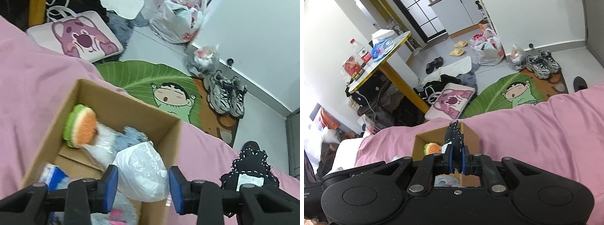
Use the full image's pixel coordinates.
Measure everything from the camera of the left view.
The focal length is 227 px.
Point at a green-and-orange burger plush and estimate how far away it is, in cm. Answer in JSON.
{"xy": [82, 127], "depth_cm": 30.3}
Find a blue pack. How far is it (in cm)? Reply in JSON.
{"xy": [55, 175], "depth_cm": 25.0}
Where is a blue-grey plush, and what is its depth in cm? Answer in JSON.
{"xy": [130, 138], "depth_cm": 32.0}
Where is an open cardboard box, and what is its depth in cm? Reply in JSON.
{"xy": [116, 100], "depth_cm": 30.7}
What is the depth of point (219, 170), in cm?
41.0
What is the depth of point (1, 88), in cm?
32.8
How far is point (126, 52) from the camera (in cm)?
116.0
